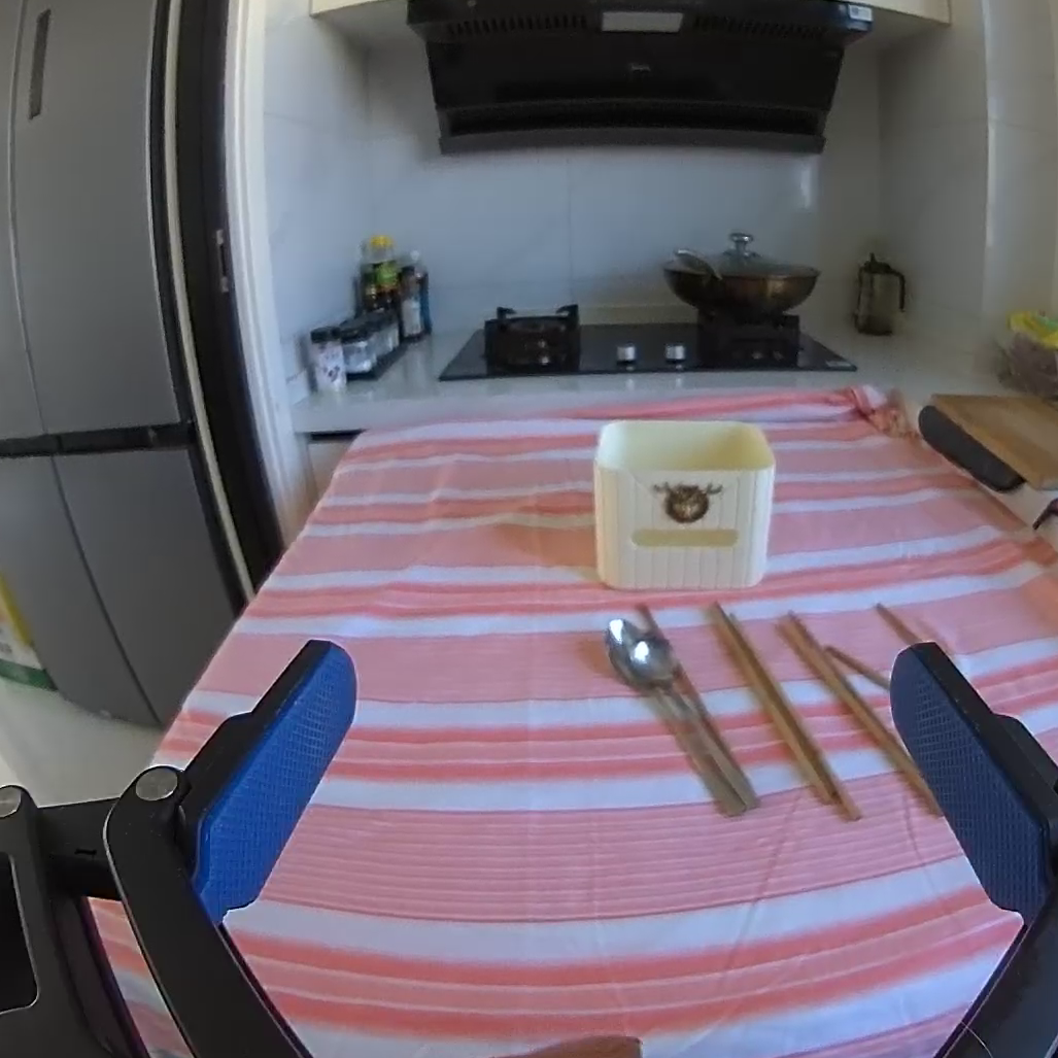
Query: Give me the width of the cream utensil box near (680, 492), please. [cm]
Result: 15.8 cm
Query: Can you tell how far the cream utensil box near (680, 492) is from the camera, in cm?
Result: 55.0 cm
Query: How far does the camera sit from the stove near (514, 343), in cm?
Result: 119.1 cm
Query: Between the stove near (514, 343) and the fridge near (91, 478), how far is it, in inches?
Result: 36.0 in
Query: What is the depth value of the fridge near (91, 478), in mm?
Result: 930 mm
